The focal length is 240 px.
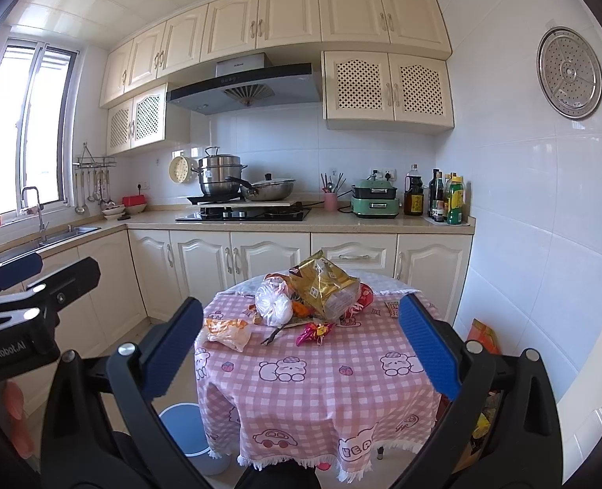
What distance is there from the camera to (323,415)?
284 millimetres

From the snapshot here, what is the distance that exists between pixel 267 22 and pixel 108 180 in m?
1.788

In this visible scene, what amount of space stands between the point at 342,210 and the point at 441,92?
0.982 m

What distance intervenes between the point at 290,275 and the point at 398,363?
0.286 m

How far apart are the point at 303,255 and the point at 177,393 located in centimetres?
100.9

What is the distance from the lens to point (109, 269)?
3.836ft

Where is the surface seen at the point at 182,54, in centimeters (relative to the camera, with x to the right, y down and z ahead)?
(-78.9, -123.4, 108.4)

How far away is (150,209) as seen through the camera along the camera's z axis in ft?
6.231

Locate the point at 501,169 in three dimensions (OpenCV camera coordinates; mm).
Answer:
(830, -292, 708)

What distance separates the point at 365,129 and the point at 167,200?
1.696 m

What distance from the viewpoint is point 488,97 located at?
67.8 cm

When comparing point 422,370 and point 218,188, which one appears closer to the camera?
point 422,370

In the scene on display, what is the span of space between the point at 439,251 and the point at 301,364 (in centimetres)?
96.1

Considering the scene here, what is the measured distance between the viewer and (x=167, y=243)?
4.239 feet

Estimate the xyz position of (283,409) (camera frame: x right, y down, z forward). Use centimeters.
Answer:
(-2.5, 24.3, 29.7)

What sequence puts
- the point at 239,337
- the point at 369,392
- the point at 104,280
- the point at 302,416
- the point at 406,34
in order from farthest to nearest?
the point at 104,280
the point at 406,34
the point at 239,337
the point at 369,392
the point at 302,416

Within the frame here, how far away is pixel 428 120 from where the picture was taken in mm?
1104

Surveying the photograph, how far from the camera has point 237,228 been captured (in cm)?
118.4

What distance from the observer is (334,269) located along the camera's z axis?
46.5 centimetres

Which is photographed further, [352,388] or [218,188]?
[218,188]

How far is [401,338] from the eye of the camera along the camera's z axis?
1.442 ft

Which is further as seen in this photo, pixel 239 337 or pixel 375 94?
pixel 375 94

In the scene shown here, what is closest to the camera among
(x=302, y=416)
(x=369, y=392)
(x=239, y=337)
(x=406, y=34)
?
(x=302, y=416)
